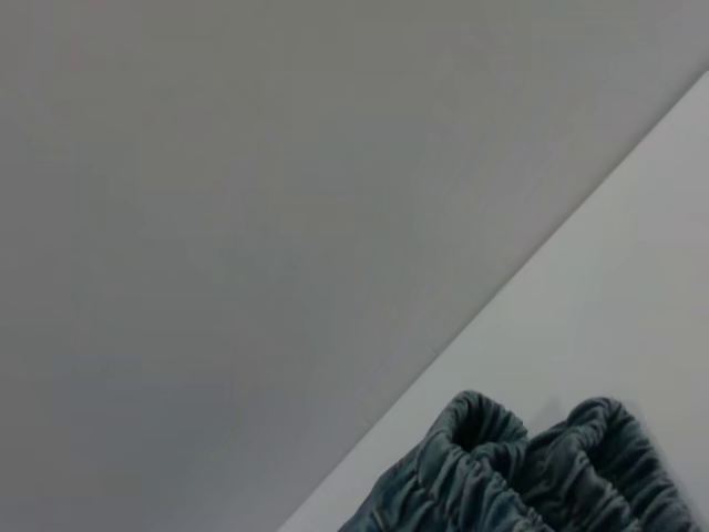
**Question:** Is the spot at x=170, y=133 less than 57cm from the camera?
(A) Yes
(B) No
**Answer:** A

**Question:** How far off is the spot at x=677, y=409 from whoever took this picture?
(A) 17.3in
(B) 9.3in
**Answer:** B

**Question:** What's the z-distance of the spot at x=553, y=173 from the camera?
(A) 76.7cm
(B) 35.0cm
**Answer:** B

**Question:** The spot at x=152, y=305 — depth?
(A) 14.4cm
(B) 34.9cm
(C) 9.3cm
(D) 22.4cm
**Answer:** B

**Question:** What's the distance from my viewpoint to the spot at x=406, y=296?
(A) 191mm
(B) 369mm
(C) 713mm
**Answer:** B

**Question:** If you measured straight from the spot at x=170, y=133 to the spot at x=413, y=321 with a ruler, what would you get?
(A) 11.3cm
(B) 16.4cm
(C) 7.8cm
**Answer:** B

